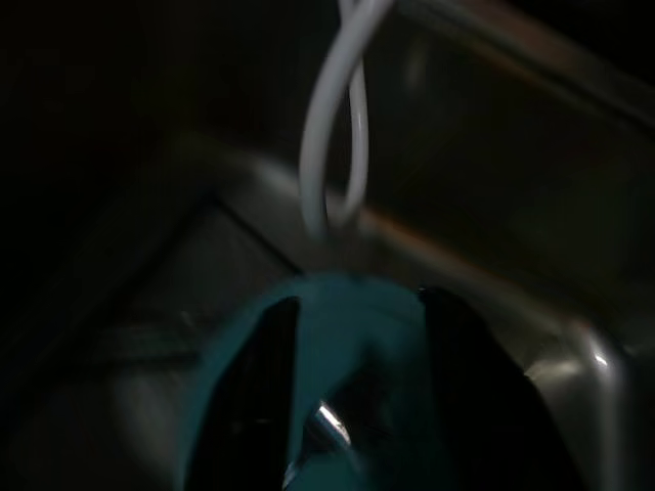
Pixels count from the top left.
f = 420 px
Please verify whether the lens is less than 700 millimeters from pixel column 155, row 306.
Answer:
Yes.
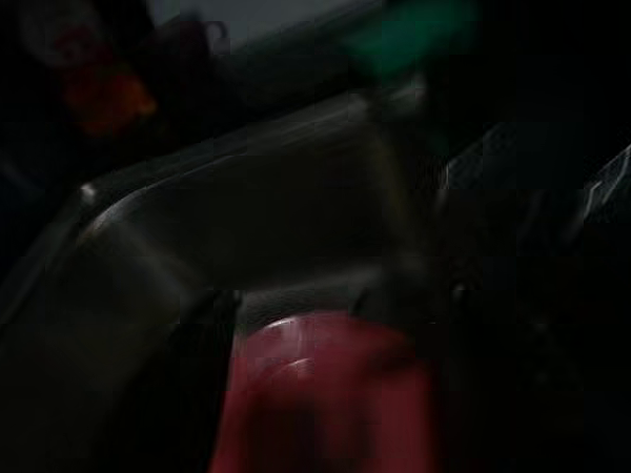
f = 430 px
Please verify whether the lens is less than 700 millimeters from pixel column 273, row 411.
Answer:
Yes.
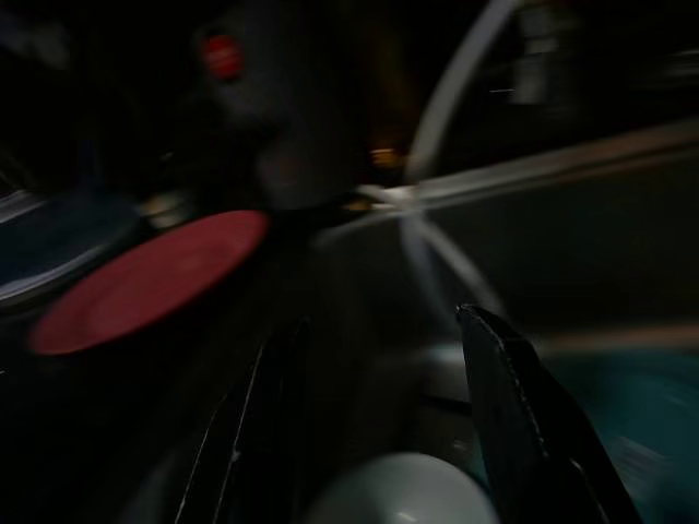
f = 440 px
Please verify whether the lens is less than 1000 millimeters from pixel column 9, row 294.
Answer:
Yes.
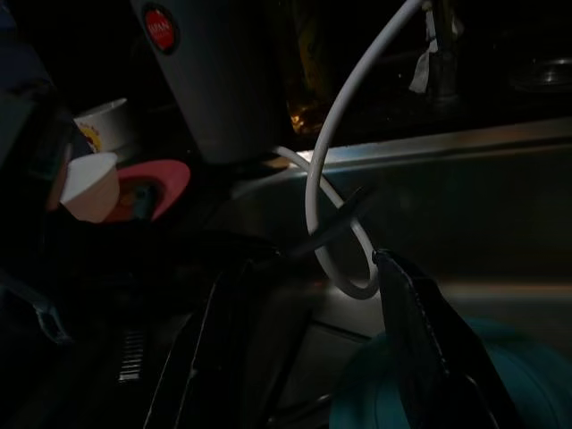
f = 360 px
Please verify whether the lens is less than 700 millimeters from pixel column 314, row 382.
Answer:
Yes.
